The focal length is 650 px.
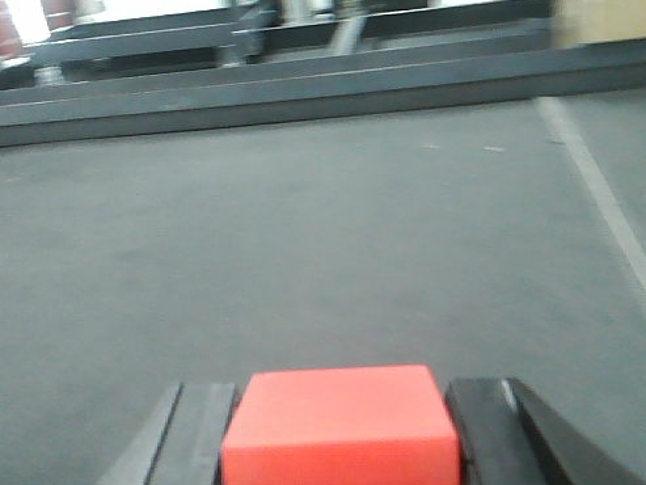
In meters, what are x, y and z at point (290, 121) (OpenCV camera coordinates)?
(-0.056, -0.210, 1.120)

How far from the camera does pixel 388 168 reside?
0.894 metres

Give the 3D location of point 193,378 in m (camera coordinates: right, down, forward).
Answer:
(-0.113, 0.119, 0.568)

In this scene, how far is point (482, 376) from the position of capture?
51.8 cm

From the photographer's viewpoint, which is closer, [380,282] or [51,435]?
[51,435]

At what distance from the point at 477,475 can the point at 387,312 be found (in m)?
0.526

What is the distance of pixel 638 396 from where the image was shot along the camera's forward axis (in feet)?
1.565

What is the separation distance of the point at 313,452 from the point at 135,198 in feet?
2.881

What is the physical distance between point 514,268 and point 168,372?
347 mm

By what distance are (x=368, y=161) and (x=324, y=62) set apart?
15.95 inches

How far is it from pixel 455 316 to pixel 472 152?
369 mm

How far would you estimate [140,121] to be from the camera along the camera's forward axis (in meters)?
1.220

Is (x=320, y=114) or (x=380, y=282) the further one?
(x=320, y=114)

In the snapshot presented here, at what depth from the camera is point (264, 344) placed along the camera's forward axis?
1.961ft

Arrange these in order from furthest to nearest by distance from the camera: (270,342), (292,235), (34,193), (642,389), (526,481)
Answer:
(34,193), (292,235), (270,342), (642,389), (526,481)

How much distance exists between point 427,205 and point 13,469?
512mm

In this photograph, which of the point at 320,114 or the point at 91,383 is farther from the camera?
the point at 320,114

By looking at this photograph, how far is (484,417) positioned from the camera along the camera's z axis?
0.098 meters

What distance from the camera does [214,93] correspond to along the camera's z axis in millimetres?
1159

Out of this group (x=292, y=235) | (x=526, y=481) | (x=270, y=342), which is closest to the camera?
(x=526, y=481)

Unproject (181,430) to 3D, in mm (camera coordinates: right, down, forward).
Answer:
(-21, 29, 99)

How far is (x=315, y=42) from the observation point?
1.647 m

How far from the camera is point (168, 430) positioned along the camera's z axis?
0.325 feet
